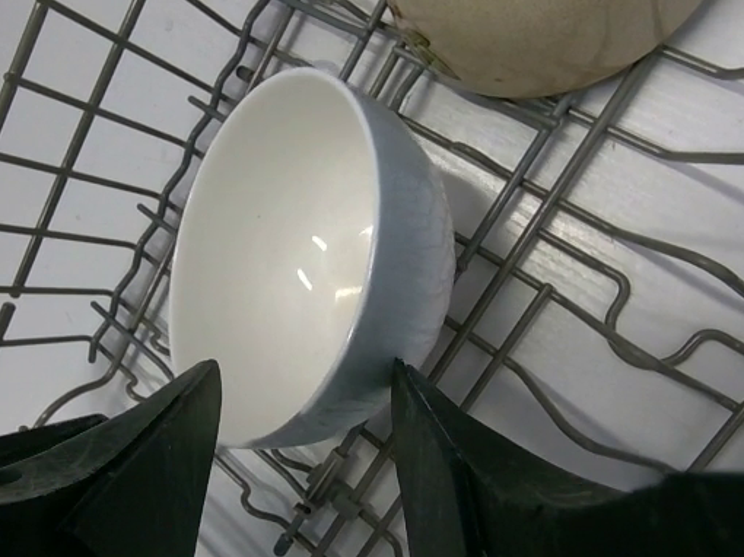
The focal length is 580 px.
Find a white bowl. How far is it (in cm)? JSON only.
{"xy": [314, 264], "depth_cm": 20.7}
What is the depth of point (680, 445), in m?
0.188
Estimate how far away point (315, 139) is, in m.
0.185
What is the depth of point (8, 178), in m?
0.357
